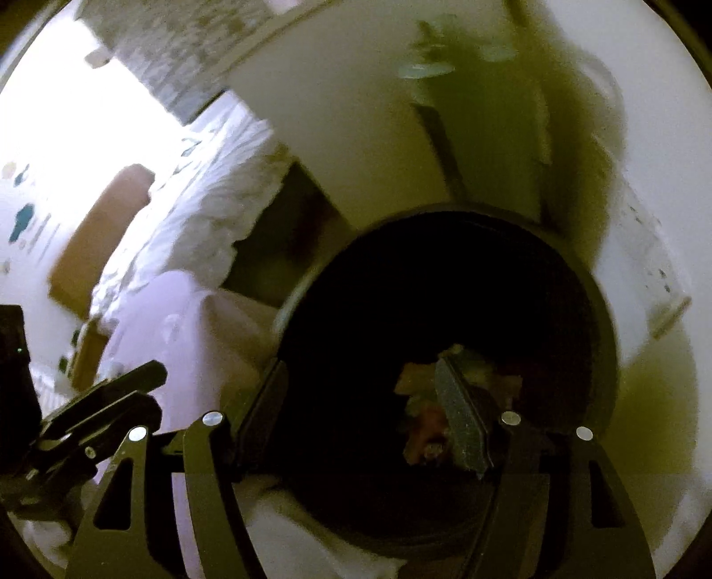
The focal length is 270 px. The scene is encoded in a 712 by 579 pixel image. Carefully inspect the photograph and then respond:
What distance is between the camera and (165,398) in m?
0.20

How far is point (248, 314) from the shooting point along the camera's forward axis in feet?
1.01

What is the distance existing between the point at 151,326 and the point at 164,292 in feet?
0.17

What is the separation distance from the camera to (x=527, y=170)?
0.34m

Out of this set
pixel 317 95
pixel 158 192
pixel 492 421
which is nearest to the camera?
pixel 492 421

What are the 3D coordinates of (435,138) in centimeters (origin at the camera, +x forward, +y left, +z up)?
(35.2, -11.3, 23.6)

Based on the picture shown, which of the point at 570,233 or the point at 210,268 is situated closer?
the point at 570,233

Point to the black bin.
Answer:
(596, 312)

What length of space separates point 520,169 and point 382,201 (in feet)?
1.34

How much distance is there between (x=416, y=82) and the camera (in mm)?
258

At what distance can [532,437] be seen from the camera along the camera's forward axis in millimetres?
60

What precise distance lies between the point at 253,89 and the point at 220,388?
1.910 ft

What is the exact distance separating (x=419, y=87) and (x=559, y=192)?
0.42 metres

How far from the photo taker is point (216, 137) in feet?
4.91

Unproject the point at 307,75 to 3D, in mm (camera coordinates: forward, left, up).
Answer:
(401, 101, 429)

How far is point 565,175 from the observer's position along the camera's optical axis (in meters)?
0.40

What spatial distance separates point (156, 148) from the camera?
1.85 metres

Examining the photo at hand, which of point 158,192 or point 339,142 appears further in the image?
point 158,192
